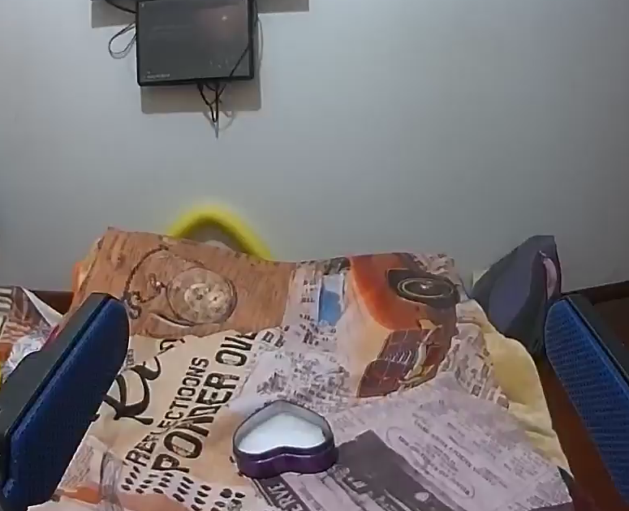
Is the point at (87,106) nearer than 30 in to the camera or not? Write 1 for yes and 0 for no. 0
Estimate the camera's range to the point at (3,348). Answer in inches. Roughly 40 in from the viewpoint.
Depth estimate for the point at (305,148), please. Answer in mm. Approximately 1660 mm.
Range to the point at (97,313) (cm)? The point at (97,313) sits about 11 cm away.
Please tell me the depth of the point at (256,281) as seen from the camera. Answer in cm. The depth is 104 cm.
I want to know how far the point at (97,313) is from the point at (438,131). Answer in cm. About 168 cm.
